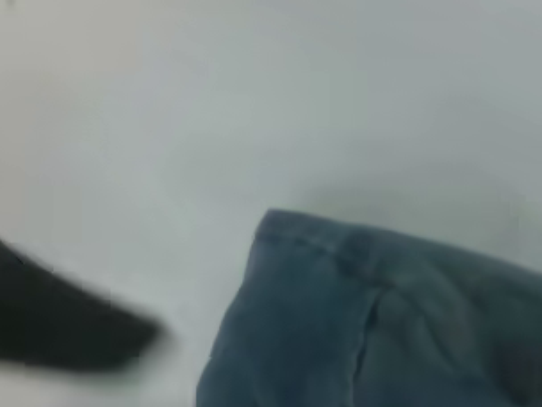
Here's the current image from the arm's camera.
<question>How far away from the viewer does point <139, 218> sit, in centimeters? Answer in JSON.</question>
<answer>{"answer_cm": 50.5}</answer>
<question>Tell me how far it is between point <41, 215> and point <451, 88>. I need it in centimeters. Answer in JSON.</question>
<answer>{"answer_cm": 20.7}</answer>
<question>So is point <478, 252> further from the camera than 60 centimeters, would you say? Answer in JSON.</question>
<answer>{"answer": false}</answer>
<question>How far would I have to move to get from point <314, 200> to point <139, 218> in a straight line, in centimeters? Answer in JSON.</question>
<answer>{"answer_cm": 8.7}</answer>
